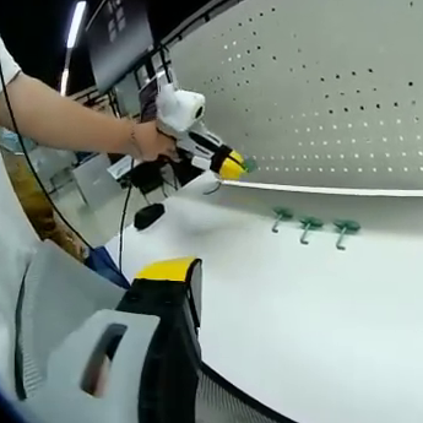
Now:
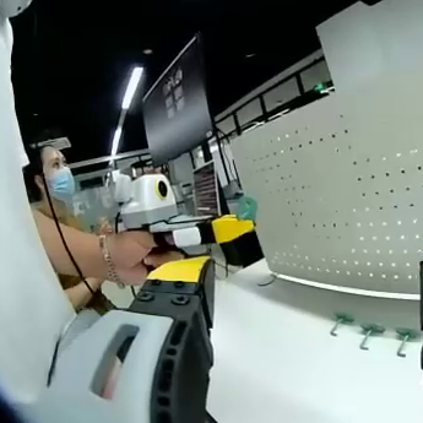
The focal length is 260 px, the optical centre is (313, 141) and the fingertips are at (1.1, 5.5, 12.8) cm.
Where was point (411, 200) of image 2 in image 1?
[347, 105]
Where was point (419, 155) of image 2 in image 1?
[355, 59]
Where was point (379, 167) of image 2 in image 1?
[317, 67]
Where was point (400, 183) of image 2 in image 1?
[337, 87]
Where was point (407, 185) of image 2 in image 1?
[344, 90]
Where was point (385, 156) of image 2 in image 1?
[322, 56]
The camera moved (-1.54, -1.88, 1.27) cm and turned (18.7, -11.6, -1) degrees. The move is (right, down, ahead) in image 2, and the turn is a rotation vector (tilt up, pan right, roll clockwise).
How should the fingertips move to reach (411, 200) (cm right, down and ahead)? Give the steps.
In image 1: (347, 105)
Lens distortion: too large to triangulate
Depth: about 35.1 cm
Right of the camera: about 14.2 cm
Down from the camera: about 8.6 cm
Offset = (right, down, depth) - fingertips = (14.2, 8.6, 35.1) - (1.1, 5.5, 12.8) = (13.1, 3.1, 22.3) cm
Between the fingers? no
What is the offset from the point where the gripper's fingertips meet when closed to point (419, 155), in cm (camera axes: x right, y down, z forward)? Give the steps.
In image 1: (355, 59)
Lens distortion: too large to triangulate
Depth: about 33.4 cm
Right of the camera: about 14.6 cm
Down from the camera: about 1.9 cm
Offset = (right, down, depth) - fingertips = (14.6, 1.9, 33.4) - (1.1, 5.5, 12.8) = (13.5, -3.6, 20.6) cm
Between the fingers? no
